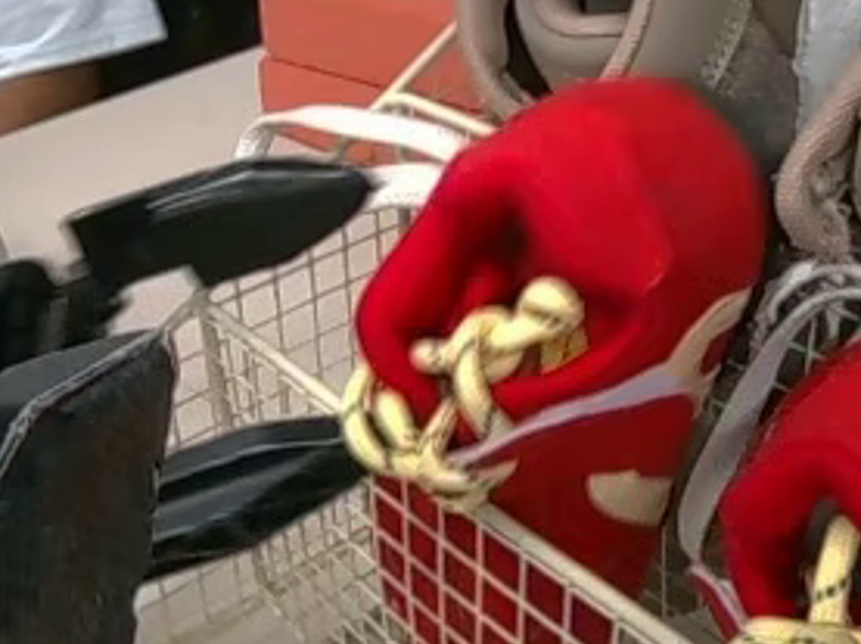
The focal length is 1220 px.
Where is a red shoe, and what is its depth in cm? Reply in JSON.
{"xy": [604, 219], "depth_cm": 21.5}
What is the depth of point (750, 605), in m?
0.203
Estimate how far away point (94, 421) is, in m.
0.084
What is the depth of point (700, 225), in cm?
22.3
